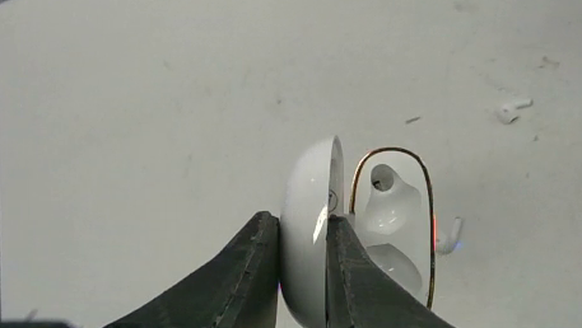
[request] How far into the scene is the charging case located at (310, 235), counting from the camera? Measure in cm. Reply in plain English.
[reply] The camera sees the charging case located at (310, 235) at a depth of 13.5 centimetres.
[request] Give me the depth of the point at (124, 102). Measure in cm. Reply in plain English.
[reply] The distance between the lens and the point at (124, 102) is 56.1 centimetres.
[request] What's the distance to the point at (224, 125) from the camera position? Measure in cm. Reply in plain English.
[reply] The range from the camera to the point at (224, 125) is 51.7 centimetres.
